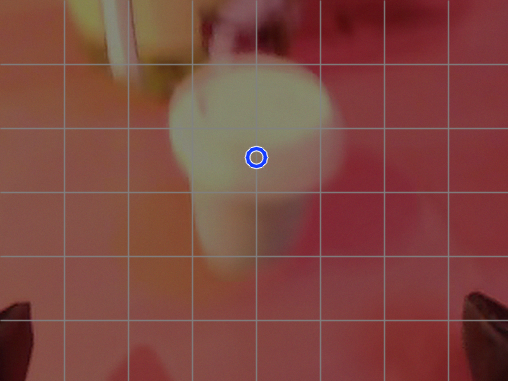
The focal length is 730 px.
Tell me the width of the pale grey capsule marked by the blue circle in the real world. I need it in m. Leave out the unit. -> 0.035
